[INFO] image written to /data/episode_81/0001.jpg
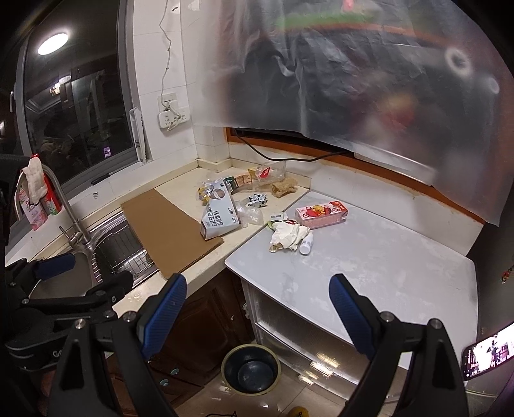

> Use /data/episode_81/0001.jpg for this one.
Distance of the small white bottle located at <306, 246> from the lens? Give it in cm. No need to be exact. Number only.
40
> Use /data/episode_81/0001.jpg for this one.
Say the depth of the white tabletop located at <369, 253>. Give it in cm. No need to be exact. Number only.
40
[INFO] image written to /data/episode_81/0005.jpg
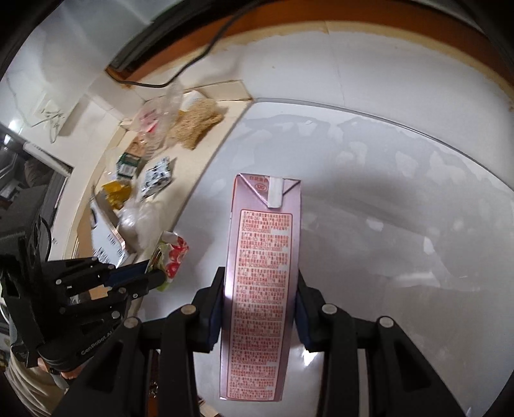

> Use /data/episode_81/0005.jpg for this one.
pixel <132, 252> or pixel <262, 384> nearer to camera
pixel <262, 384>
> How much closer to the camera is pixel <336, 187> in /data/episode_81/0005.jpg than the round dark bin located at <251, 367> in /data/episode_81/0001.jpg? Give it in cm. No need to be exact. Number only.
60
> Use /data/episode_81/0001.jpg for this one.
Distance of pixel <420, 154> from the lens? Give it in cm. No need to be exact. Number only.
32
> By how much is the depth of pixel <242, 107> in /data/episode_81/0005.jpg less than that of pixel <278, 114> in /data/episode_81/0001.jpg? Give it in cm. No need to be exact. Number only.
24
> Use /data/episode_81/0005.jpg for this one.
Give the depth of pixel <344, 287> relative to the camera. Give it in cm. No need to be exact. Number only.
15
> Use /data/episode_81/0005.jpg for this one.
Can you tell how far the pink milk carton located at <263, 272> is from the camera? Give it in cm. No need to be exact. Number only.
9
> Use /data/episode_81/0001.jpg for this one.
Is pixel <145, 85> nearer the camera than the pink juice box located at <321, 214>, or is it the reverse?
pink juice box located at <321, 214>
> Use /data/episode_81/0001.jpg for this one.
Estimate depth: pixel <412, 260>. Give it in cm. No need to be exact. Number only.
36
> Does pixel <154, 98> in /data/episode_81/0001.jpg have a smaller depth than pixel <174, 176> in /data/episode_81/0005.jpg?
No
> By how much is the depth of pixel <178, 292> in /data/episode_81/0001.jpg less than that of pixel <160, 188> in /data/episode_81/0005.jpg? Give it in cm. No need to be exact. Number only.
18
